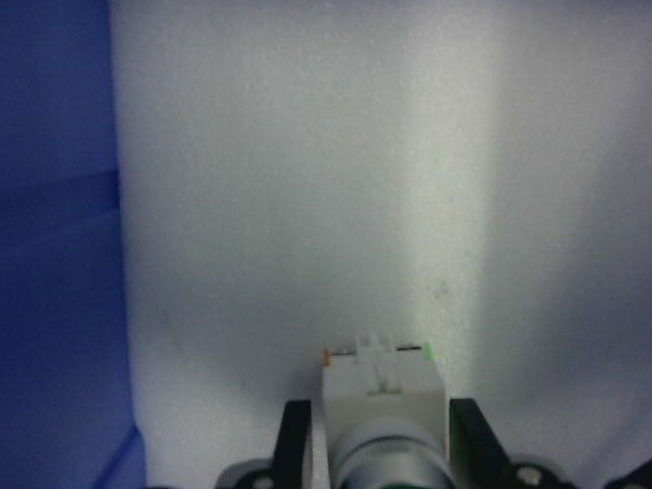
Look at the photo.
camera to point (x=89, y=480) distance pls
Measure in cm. 15.8 cm from the camera.
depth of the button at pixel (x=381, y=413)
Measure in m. The camera is 0.135 m from the button at pixel (x=381, y=413).
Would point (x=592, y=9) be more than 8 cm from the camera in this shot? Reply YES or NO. YES
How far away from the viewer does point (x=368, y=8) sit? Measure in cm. Roughly 15.4 cm.
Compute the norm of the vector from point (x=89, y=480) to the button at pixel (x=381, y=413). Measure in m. That's roughly 0.089 m.
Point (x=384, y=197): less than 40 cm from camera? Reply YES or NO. YES
